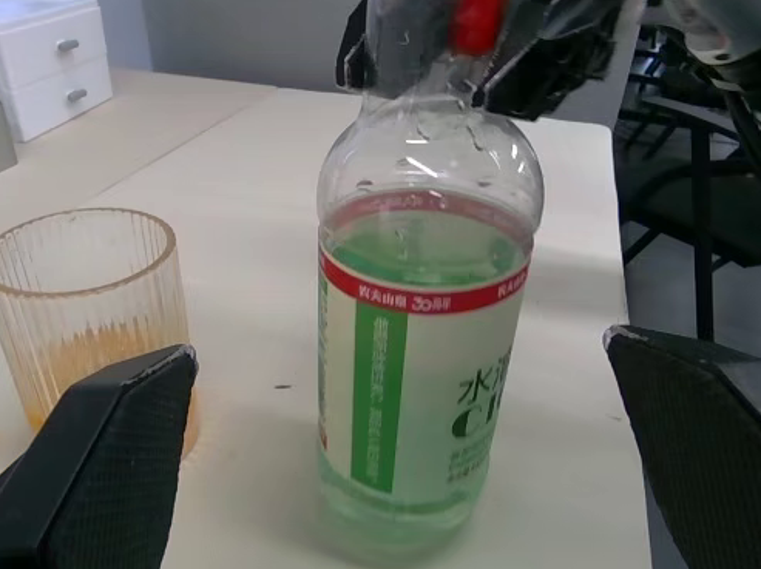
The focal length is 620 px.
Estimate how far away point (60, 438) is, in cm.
6.7
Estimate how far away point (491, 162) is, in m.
0.166
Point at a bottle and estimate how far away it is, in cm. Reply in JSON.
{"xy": [429, 185], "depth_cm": 16.4}
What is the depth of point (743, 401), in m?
0.069
